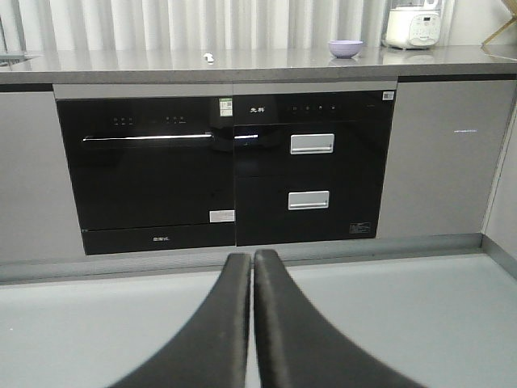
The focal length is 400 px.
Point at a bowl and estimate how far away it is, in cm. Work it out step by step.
Pixel: (346, 48)
Opposite edges: (329, 49), (361, 49)
Span in pixels = 361 - 329 = 32 px
Real span ≈ 11.8 cm
Depth = focal length × real span / span in pixels = 400 × 11.8 / 32 = 147.5 cm
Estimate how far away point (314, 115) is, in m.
1.45
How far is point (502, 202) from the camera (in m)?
1.61
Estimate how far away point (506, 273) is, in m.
1.63
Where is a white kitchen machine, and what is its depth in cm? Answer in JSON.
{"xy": [412, 27], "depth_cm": 175.5}
